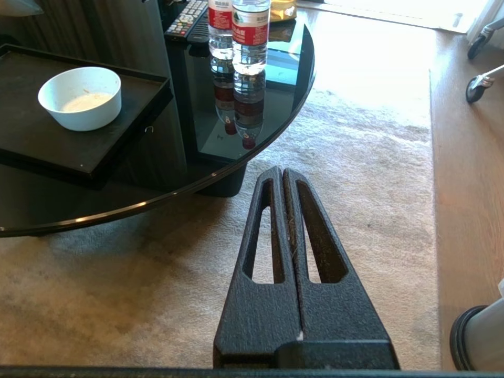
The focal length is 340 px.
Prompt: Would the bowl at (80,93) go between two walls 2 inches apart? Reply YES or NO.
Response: NO.

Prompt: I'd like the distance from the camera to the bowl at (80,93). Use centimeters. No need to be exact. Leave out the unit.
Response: 57

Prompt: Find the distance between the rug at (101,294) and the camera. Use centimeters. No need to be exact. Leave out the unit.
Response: 80

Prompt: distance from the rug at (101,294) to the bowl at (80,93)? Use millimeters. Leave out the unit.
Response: 477

